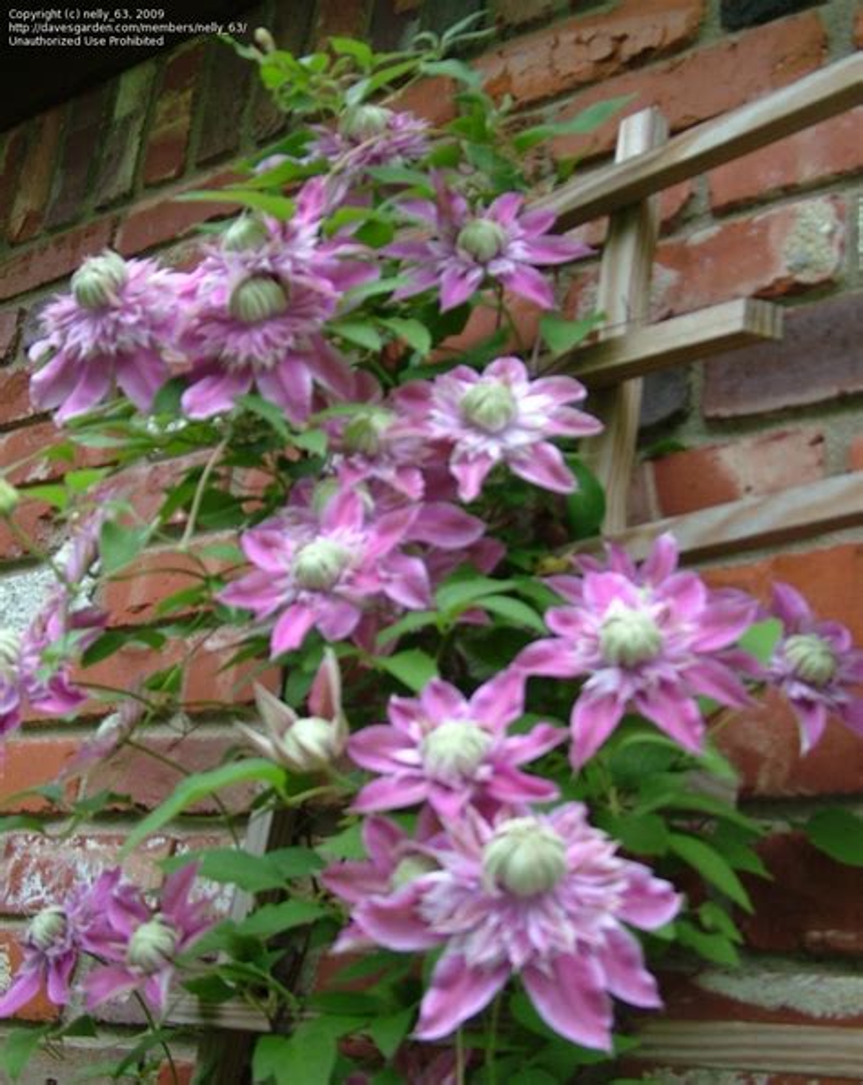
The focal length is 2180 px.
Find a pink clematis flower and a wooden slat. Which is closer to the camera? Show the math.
Pink clematis flower: at (527, 923), depth: about 90.5 cm
Wooden slat: at (621, 314), depth: about 128.4 cm
Comparison: 90.5 < 128.4
Closer: pink clematis flower
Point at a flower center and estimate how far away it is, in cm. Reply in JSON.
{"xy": [523, 858], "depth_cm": 90.1}
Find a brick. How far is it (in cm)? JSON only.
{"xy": [705, 81], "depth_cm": 140.0}
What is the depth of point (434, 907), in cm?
92.1
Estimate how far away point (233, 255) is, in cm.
114.7
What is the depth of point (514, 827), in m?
0.915
